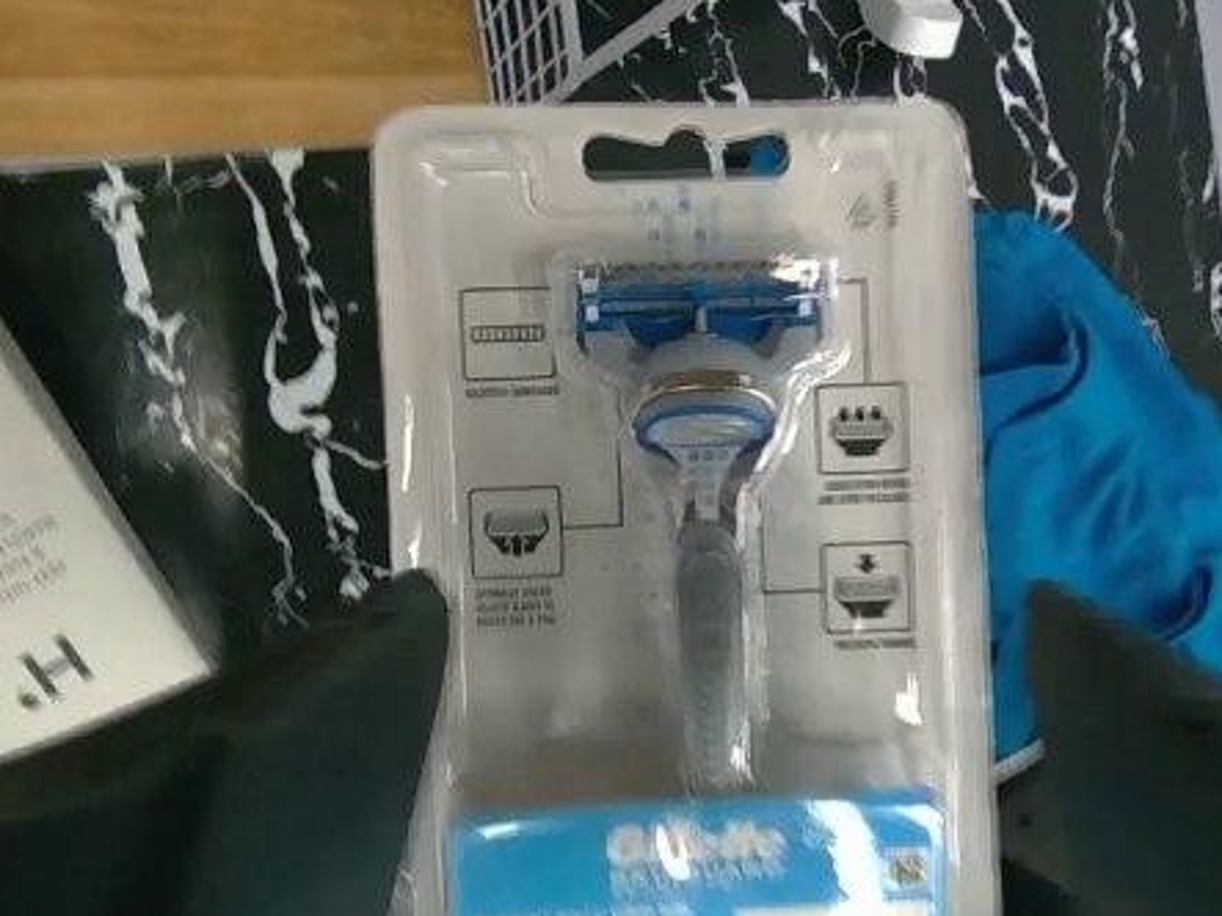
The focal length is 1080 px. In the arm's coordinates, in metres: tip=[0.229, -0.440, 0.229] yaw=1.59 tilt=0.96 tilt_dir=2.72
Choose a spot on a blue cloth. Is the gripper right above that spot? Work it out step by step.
Blue cloth: pixel (1121, 495)
Where the gripper would land: (379, 509)
Error right in the picture ≈ 0.265 m
Error up in the picture ≈ 0.003 m
Picture right, in the arm's axes = (cos(yaw), sin(yaw)) = (cos(1.59), sin(1.59)) = (-0.019, 1.000)
Picture up, in the arm's axes = (-sin(yaw), cos(yaw)) = (-1.000, -0.019)
Move = error right × picture right + error up × picture up = 0.265 × (-0.019, 1.000) + 0.003 × (-1.000, -0.019) = (-0.008, 0.265) m
New position = tip + move = (0.229, -0.440) + (-0.008, 0.265) = (0.221, -0.175) m
Length of the move = √((-0.008)² + 0.265²) = 0.265 m
Lined up (within 0.02 m)? 0.265 ≥ 0.02, so no
